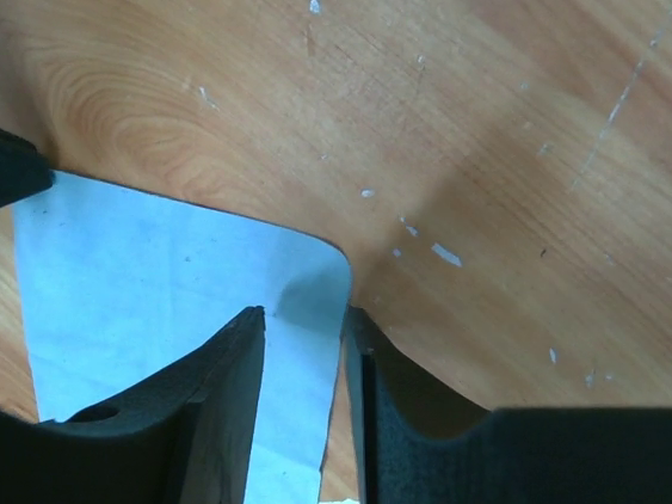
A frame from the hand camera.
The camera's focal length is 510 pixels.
What's the distance to the spot at x=415, y=416 from the camera position? Answer: about 7.2cm
What's the camera's distance to the spot at x=112, y=36? Answer: about 14.7cm
From this vantage point, how far off is the spot at x=614, y=361? Answer: about 13.0cm
Estimate the depth separation of the spot at x=413, y=160 relative to the spot at x=610, y=491. Answer: about 9.9cm
